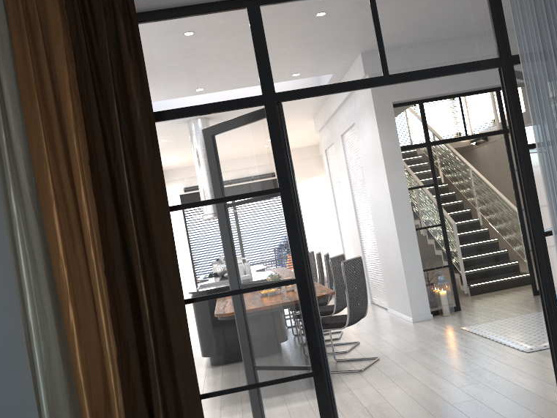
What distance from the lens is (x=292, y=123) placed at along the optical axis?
40.3 ft

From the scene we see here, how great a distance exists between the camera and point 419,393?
15.9 feet

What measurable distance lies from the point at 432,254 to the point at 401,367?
264cm

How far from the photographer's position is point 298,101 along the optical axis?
33.7 feet

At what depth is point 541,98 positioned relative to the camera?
347 cm

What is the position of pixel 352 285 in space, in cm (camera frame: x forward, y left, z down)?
(600, -69, 71)

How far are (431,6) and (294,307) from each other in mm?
1886

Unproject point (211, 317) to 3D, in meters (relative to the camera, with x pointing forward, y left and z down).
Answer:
(3.55, 0.36, 0.59)

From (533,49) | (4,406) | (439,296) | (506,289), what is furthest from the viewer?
(506,289)

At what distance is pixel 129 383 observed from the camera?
10.4 feet

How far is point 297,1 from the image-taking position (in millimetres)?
3670

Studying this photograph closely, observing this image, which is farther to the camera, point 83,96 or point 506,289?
point 506,289

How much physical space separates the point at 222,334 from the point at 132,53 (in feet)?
5.07

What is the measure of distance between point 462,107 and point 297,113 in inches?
145

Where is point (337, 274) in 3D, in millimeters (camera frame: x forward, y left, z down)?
(6962, -638, 709)

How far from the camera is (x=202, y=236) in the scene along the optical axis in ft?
11.7

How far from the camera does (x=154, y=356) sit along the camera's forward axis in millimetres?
3140

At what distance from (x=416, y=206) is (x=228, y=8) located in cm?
505

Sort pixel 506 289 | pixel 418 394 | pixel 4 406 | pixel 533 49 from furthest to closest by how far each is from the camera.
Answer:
pixel 506 289 → pixel 418 394 → pixel 533 49 → pixel 4 406

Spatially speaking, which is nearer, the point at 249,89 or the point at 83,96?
the point at 83,96

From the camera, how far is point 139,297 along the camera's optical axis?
3.15 metres

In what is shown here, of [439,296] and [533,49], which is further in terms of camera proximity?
[439,296]

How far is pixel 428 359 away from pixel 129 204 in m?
3.69
